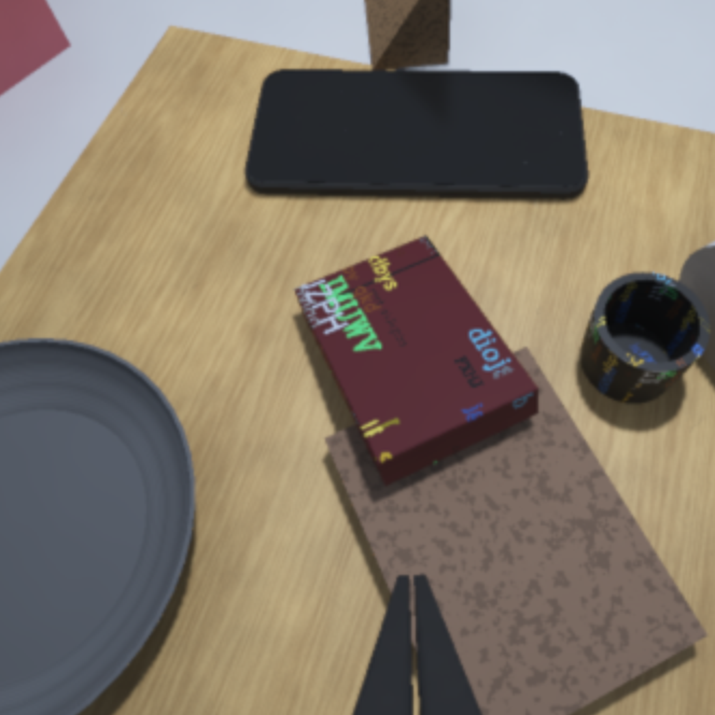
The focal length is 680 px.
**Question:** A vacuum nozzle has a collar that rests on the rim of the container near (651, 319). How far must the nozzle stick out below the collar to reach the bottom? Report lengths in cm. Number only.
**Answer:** 3.1

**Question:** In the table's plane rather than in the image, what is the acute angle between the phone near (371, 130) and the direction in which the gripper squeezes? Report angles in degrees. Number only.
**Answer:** 4

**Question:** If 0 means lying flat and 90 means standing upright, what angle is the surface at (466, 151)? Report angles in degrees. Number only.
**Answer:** 0

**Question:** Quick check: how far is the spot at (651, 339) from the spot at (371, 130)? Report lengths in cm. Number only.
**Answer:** 15.6

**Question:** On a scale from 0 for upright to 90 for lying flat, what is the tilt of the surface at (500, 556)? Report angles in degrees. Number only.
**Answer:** 90

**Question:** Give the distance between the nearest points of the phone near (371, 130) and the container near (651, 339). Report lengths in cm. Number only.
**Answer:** 6.0

